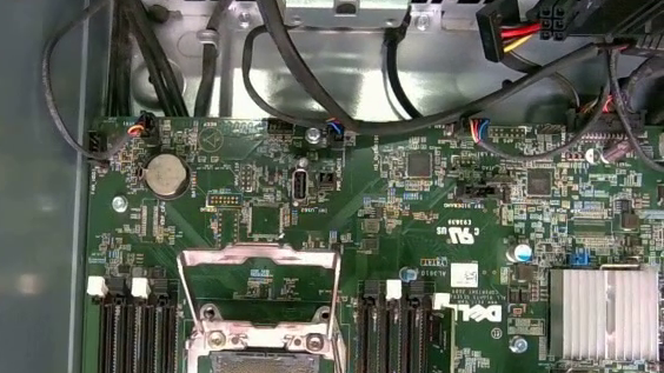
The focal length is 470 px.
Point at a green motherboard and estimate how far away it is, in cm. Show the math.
Location: (450, 238)
Edges: (85, 314), (558, 314)
Size in pixels = 558 - 85 = 473 px
True size: about 22.6 cm
Depth = focal length * true size / size in pixels = 470 * 22.6 / 473 = 22.5 cm
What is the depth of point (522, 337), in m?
0.222
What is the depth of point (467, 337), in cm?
22.3
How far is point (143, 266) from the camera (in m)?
0.229
